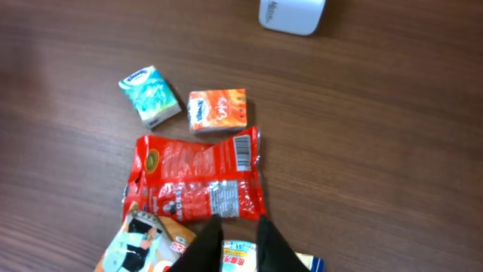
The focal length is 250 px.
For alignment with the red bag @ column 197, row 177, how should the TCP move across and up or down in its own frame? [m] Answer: Move 0.048 metres to the left and 0.088 metres down.
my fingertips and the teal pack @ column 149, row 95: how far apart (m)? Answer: Estimated at 0.265 metres.
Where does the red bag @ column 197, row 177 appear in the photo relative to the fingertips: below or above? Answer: The red bag @ column 197, row 177 appears above the fingertips in the photo.
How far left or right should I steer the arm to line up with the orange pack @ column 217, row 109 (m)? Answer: That's 0.028 metres to the left.
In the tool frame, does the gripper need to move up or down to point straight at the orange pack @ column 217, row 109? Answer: Shift down.
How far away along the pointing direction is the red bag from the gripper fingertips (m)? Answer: Roughly 0.160 metres.
